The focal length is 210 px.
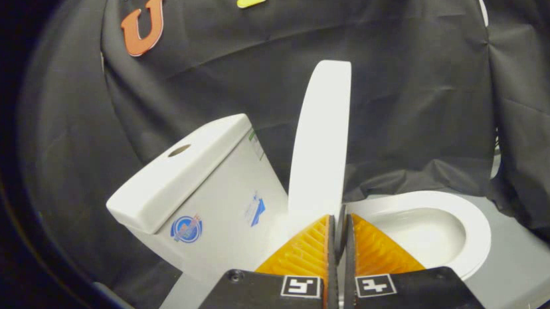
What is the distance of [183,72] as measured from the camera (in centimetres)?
88.6

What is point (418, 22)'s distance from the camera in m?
0.568

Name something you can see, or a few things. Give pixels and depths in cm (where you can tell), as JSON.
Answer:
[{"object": "pale floor", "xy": [527, 276]}, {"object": "cistern", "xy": [188, 190], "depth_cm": 26.1}]

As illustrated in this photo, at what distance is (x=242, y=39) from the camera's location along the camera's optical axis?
0.767 m

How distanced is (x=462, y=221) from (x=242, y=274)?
1.606 ft

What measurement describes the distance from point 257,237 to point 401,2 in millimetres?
1037

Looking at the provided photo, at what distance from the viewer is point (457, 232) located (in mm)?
323

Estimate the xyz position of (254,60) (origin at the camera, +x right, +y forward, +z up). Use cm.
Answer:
(-10.9, 81.5, 43.9)

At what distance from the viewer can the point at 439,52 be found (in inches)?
23.71

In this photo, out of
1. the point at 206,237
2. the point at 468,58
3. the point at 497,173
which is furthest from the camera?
the point at 497,173

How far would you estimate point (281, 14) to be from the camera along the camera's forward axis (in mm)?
678

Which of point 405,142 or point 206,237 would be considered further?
point 405,142

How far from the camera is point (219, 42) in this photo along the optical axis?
78.4cm

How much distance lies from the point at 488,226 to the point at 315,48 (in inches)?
35.07

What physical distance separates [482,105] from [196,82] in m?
1.373

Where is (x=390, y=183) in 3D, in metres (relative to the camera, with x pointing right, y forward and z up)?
(0.603, 1.013, -0.190)

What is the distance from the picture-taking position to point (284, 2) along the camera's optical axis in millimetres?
642

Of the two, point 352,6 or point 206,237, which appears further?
point 352,6
